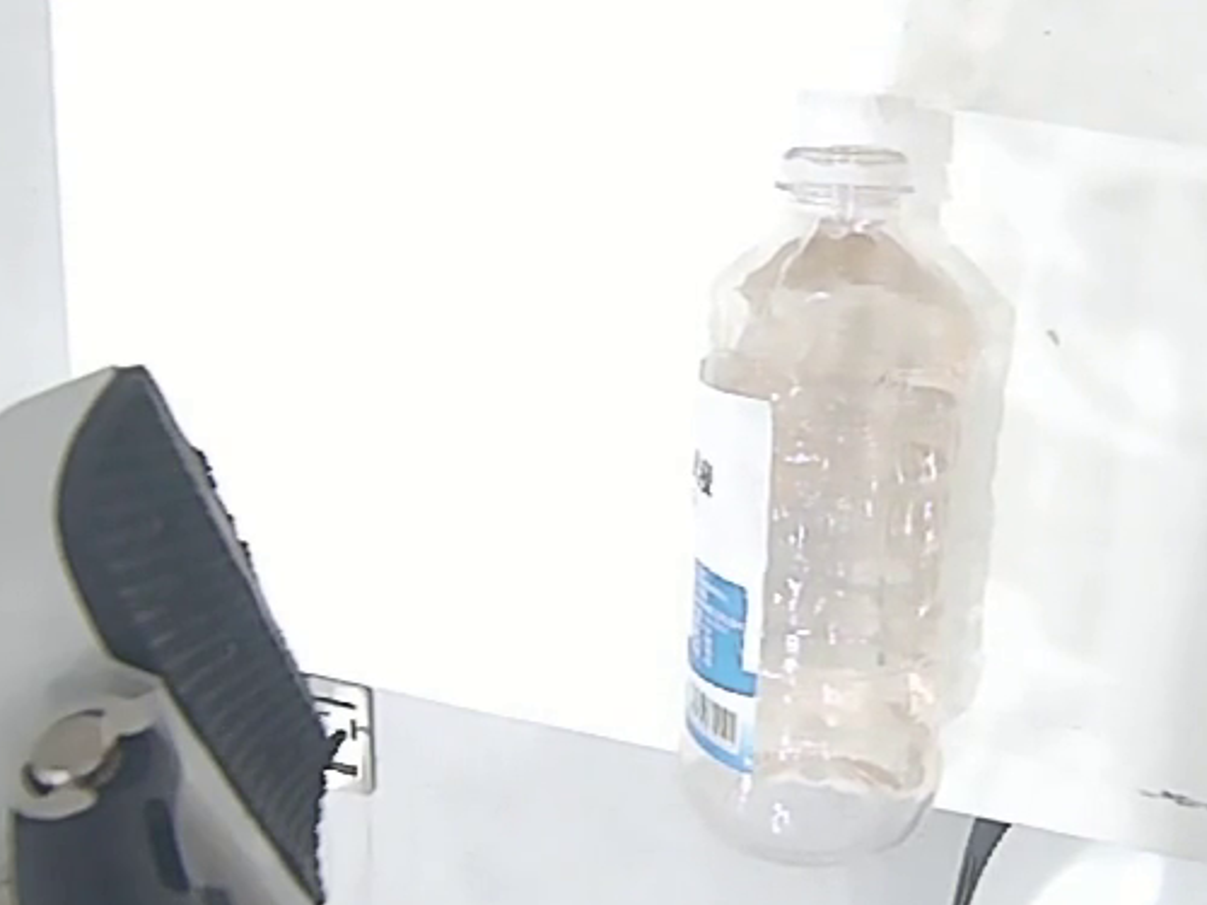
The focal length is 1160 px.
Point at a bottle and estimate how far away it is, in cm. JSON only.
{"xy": [836, 524], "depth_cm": 23.4}
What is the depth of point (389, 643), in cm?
35.6
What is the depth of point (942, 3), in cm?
27.9
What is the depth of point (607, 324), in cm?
31.6
